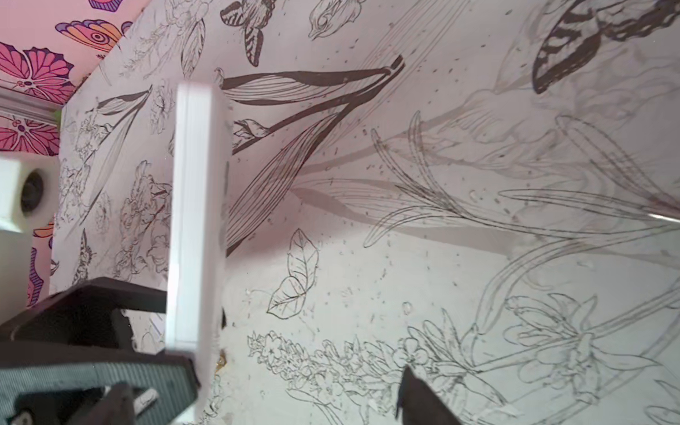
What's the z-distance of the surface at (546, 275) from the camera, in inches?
8.1
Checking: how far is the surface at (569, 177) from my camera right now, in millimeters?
205
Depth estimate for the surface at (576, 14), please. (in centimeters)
20.9
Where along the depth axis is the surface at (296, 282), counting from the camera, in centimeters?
28.7
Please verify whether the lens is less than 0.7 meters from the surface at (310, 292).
yes
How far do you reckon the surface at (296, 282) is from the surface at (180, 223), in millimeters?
155
